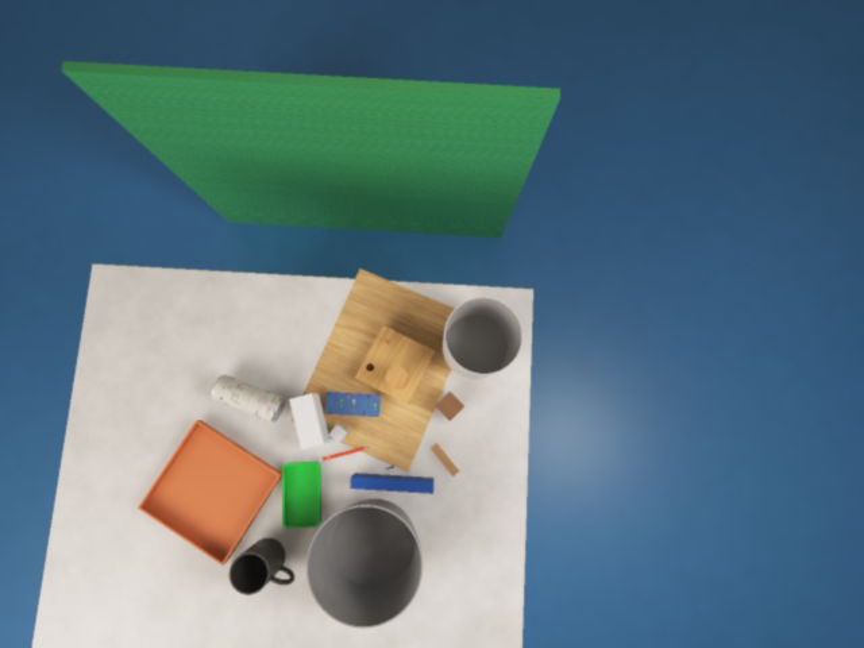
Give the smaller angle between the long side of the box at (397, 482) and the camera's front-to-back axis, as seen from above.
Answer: 87°
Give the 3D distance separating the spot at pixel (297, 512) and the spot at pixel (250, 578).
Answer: 138 millimeters
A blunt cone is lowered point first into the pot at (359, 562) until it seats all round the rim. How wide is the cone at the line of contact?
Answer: 190 millimeters
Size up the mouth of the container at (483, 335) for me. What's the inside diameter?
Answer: 133 millimeters
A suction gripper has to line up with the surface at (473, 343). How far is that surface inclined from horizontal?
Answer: 0°
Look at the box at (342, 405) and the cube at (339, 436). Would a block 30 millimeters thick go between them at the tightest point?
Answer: no
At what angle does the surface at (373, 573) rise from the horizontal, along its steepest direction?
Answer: 0°
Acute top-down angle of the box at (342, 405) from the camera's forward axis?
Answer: 87°
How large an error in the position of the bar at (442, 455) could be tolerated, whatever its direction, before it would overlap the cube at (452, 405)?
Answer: 49 millimeters
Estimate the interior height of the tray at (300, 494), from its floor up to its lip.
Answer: 8 millimeters
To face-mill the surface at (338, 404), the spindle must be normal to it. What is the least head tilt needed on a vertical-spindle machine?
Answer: 0°
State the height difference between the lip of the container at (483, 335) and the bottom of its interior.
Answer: 171 millimeters
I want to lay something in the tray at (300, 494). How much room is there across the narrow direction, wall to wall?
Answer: 62 millimeters
